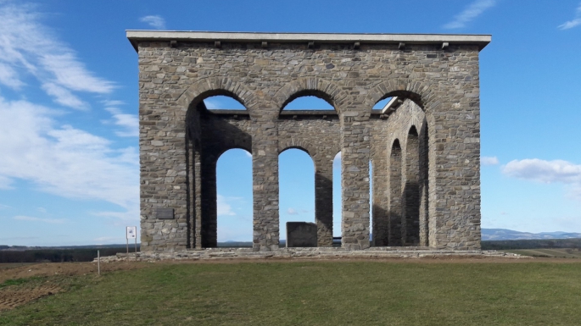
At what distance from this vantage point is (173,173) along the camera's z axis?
1700 cm

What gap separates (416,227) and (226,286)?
12.4 m

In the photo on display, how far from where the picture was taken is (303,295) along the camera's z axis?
1013 cm

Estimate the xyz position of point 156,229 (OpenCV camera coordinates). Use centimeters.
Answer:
(-439, 217, 1681)

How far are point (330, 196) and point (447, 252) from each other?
369 inches

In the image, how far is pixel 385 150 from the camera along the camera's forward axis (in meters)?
25.3

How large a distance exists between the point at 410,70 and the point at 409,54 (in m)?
0.57

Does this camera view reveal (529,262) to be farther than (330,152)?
No

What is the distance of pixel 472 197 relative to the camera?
1737 cm

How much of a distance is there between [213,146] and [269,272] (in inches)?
465

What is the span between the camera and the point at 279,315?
8422 millimetres

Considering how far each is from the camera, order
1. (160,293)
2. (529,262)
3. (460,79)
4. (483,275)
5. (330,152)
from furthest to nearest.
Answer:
(330,152) > (460,79) > (529,262) > (483,275) > (160,293)

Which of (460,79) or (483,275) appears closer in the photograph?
(483,275)

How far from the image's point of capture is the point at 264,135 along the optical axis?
56.9 ft

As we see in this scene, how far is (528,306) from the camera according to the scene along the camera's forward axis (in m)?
9.09

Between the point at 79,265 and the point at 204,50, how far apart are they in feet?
25.9

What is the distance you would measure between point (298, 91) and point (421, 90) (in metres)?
4.22

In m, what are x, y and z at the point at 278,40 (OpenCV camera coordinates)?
(-0.40, -4.14, 17.20)

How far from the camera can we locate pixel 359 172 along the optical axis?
17326 mm

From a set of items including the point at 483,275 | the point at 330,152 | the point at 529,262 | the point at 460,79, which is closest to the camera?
the point at 483,275

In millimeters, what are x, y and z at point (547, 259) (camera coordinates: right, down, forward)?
(8069, 3034, 16087)

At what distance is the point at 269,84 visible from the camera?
17369 millimetres
